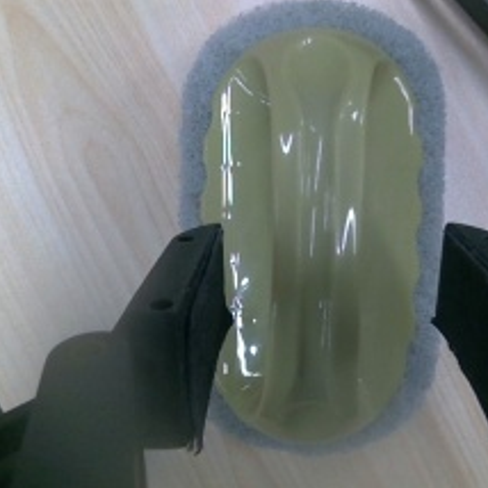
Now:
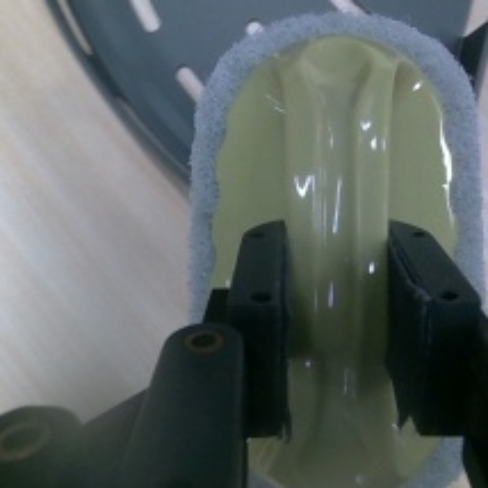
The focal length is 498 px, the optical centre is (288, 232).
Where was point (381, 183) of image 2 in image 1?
moved
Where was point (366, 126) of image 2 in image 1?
moved
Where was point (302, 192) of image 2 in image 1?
moved
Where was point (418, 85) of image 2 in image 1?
moved
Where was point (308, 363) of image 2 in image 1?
moved
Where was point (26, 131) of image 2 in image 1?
out of view
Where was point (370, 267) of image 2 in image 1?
moved
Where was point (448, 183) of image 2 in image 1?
moved
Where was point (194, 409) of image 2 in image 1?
on the gripper
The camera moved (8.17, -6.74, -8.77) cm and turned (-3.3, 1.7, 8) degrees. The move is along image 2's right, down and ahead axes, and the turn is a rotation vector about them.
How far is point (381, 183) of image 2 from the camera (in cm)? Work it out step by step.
Match in image 1: it moved, so can't triangulate
Depth by eye ~ 9.5 cm
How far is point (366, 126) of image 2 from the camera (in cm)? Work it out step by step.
Match in image 1: it moved, so can't triangulate
Depth by eye ~ 9.4 cm
